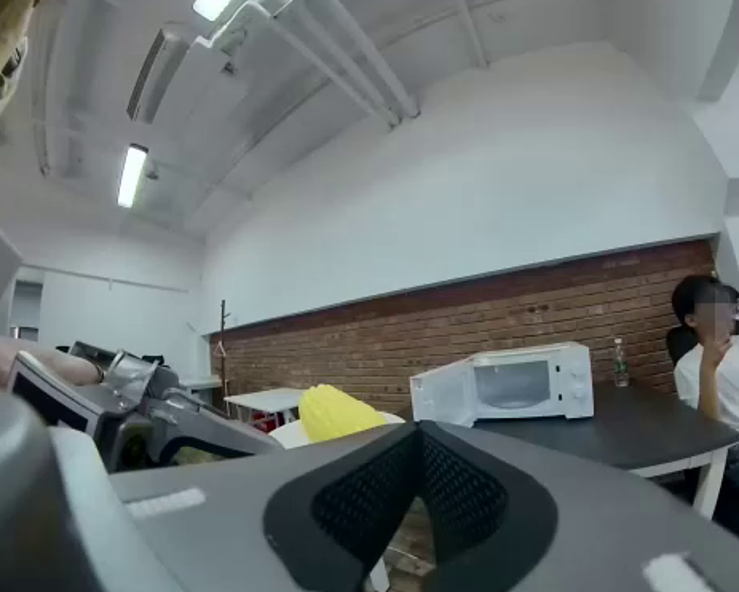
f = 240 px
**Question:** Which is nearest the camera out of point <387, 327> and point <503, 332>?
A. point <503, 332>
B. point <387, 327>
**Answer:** A

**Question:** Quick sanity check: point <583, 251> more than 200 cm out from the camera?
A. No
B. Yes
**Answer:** A

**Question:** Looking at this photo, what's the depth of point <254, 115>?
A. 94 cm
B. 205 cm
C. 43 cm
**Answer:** B

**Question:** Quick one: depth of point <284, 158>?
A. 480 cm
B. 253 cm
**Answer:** B

